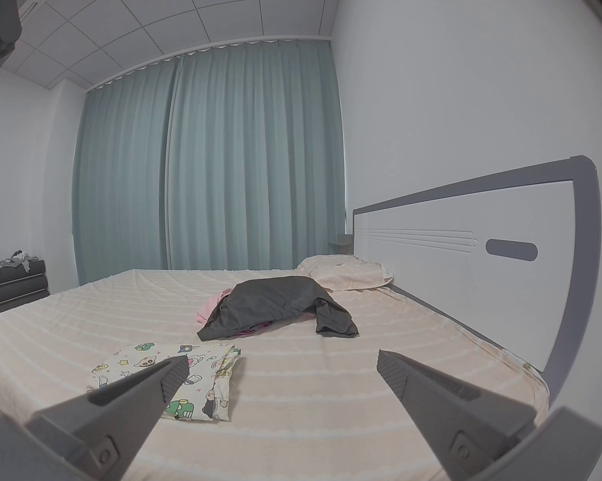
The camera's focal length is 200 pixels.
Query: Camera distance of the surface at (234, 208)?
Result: 178 cm.
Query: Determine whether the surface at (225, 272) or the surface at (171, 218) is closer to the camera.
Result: The surface at (225, 272).
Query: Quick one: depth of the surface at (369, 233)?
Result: 130 cm.
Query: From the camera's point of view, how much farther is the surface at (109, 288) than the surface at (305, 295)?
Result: 19 cm.
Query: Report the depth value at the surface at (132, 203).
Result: 167 cm.
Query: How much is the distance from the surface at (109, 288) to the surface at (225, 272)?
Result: 81 cm.
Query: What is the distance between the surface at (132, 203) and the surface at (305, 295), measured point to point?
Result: 211 cm.
